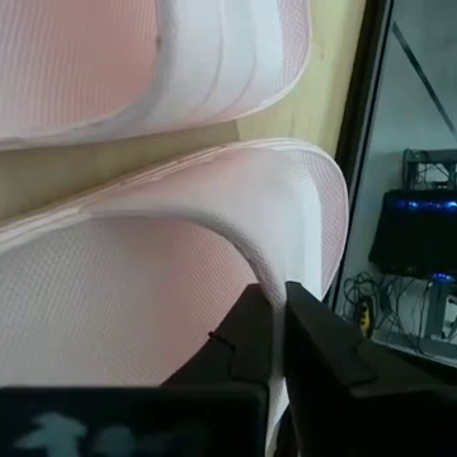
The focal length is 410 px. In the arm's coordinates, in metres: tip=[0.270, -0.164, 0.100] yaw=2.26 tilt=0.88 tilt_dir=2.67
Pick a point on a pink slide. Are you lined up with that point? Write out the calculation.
Pink slide: pixel (80, 319)
Where the gripper would land if lowered straight down: (136, 276)
Gap right in the image ≈ -0.022 m
Gap up in the image ≈ -0.012 m
Image right, in the arm's axes = (cos(yaw), sin(yaw)) = (cos(2.26), sin(2.26)) = (-0.636, 0.772)
Image up, in the arm's axes = (-sin(yaw), cos(yaw)) = (-0.772, -0.636)
Move = gap right · image right + gap up · image up = -0.022 · (-0.636, 0.772) + (-0.012) · (-0.772, -0.636) = (0.023, -0.009) m
Goal = tip + move = (0.270, -0.164) + (0.023, -0.009) = (0.293, -0.173) m
Length of the move = √(0.023² + (-0.009)²) = 0.025 m
Lined up (within 0.02 m)? 0.025 ≥ 0.02, so no
